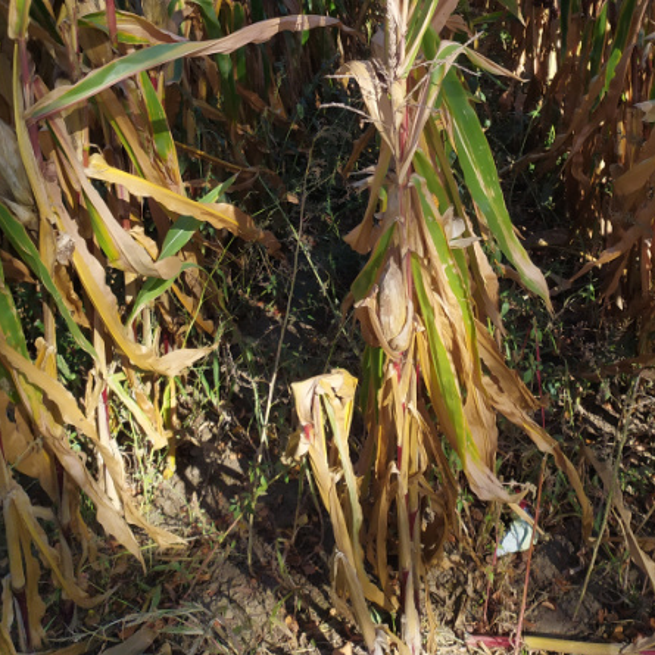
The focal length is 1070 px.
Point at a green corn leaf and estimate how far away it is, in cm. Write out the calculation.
Location: (170, 56)
Opposite edges: (28, 109), (337, 21)
Span in the image = √((337 - 28)² + (109 - 21)²) = 321 px
Physical span ≈ 52.7 cm
Distance = focal length × physical span / span in the image = 1070 × 52.7 / 321 = 175.7 cm
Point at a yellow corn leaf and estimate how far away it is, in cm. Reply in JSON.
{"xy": [645, 561], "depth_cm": 207.2}
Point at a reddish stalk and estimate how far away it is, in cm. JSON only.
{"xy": [530, 537], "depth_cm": 224.0}
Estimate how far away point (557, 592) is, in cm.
229.0
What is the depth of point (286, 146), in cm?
269.9
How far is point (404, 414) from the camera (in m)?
1.92
